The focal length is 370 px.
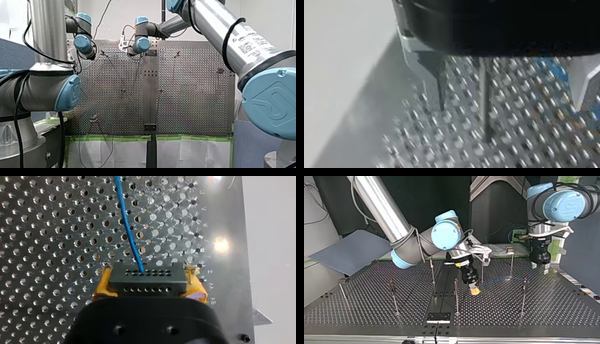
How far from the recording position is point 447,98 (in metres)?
0.368

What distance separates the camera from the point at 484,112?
32.1 cm

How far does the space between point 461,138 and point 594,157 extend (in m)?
0.121

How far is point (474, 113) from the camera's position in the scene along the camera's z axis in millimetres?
357

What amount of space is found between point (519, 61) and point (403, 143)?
14.3cm

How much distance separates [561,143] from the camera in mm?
335

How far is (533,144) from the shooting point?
336mm

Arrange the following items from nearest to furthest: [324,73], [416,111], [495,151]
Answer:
[495,151] < [416,111] < [324,73]

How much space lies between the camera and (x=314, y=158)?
357mm

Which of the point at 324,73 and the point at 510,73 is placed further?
the point at 324,73

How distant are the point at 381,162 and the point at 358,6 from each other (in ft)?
0.692

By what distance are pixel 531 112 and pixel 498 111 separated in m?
0.032

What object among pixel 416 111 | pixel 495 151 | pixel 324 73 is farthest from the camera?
pixel 324 73

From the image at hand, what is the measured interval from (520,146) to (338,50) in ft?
0.754

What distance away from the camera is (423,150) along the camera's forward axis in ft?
1.120

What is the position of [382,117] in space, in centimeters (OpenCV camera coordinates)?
(-6.6, 3.2, 36.2)

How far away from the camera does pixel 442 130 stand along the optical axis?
350mm

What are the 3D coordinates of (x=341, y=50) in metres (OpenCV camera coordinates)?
(-0.124, -0.038, 0.426)

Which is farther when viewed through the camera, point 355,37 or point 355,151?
point 355,37

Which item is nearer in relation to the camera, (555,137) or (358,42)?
(555,137)

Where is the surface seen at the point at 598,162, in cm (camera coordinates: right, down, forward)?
(13.0, 7.0, 32.3)

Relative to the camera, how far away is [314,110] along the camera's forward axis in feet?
1.270

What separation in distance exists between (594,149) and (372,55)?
9.92 inches
